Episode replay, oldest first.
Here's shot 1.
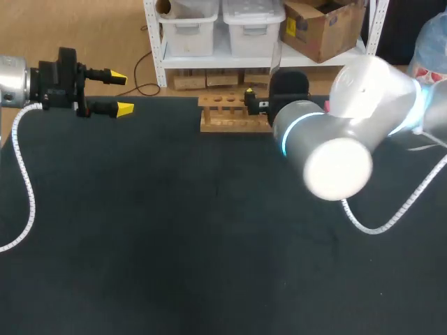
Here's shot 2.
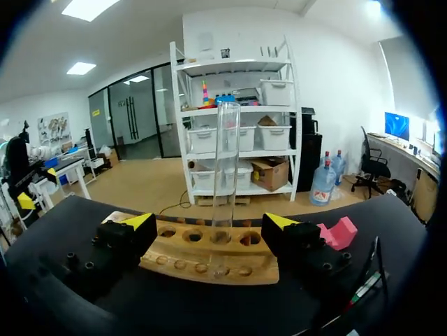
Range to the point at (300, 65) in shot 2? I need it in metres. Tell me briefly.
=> It's roughly 1.34 m from the lens.
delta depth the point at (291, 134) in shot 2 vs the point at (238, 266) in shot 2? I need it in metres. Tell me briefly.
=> Close to 1.34 m.
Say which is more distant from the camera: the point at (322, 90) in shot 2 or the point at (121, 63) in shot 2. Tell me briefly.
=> That would be the point at (121, 63) in shot 2.
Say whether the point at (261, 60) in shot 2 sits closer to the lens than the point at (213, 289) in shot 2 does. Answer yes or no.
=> no
